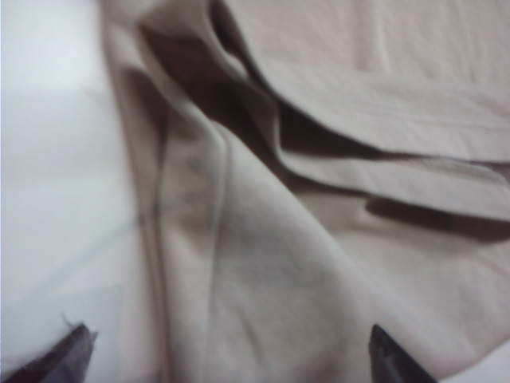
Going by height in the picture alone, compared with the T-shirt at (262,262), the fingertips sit lower.
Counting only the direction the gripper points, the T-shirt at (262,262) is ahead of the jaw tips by 0.031 meters.
